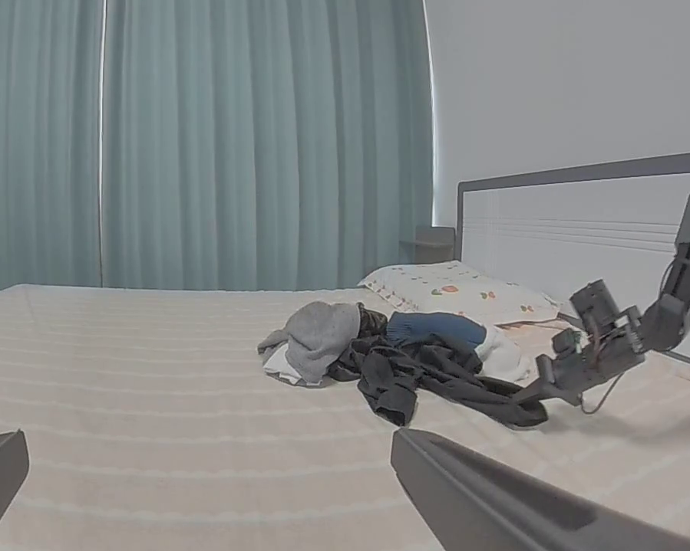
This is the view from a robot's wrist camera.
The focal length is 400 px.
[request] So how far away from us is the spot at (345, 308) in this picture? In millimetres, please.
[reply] around 855 mm
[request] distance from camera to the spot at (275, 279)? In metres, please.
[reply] around 1.955 m
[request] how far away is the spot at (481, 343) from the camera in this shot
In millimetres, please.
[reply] around 803 mm
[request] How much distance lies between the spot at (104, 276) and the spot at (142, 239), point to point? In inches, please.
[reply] around 11.0 in
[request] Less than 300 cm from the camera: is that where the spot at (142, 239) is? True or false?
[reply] true
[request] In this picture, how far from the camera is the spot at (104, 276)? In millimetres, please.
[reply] around 1730 mm
